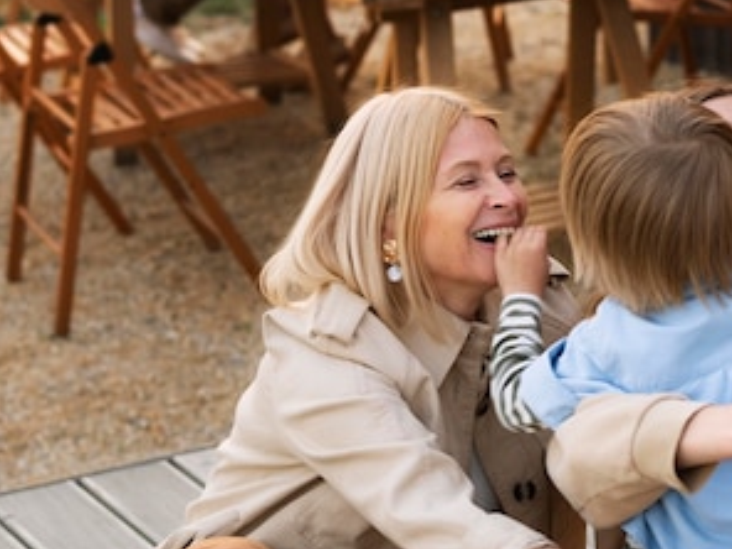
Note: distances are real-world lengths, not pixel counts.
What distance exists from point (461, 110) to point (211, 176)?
453 centimetres

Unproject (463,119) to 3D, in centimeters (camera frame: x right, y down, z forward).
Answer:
(12, -19, 262)

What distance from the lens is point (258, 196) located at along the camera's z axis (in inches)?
271

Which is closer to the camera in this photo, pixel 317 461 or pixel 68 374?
pixel 317 461

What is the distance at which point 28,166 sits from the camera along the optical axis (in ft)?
20.3

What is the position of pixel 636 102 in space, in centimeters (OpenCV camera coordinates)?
(30, -19, 237)

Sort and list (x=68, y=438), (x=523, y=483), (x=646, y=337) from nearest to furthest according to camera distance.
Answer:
(x=646, y=337) < (x=523, y=483) < (x=68, y=438)

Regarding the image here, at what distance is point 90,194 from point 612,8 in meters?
2.02

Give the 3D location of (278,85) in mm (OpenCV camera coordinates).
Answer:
(-296, -638, 7330)

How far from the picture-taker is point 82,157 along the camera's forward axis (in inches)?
228

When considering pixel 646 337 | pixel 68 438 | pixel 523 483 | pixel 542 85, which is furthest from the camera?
pixel 542 85

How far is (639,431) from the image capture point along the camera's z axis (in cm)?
223

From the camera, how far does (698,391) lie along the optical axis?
2.31 meters

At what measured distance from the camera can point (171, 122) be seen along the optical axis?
229 inches

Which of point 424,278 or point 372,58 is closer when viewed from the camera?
point 424,278

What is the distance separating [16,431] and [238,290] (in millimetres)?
1005

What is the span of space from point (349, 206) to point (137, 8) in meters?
5.26

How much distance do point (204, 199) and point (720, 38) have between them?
266 cm

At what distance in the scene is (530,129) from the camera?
739 cm

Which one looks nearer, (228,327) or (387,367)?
(387,367)

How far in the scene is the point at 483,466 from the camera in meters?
2.76

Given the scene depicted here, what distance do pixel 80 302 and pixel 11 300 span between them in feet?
0.67

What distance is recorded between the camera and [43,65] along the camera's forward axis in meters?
6.22
